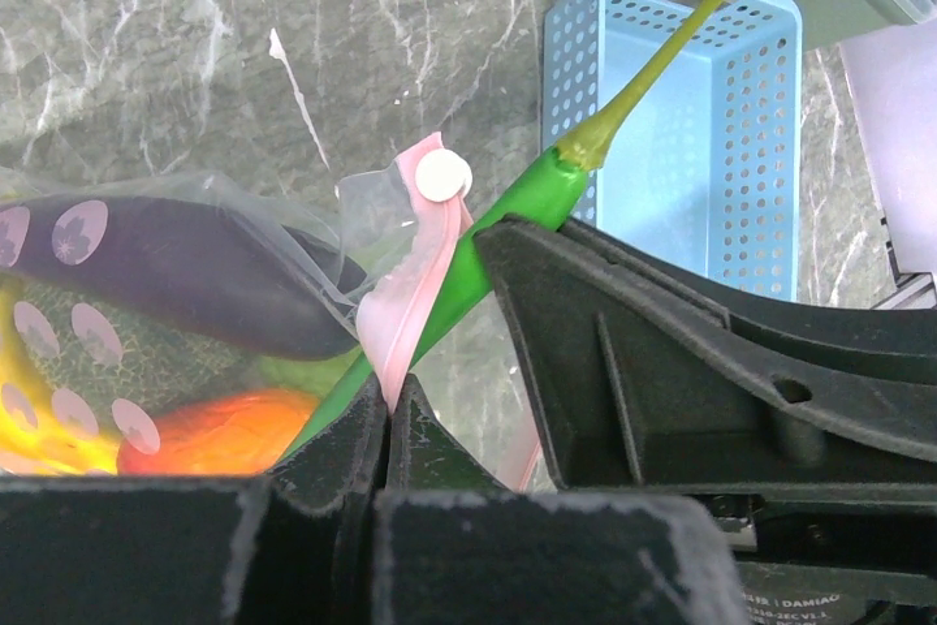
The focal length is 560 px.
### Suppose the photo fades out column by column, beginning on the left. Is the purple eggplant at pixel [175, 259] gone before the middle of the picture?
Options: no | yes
yes

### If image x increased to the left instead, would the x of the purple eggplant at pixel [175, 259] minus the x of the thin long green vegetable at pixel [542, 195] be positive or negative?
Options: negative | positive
positive

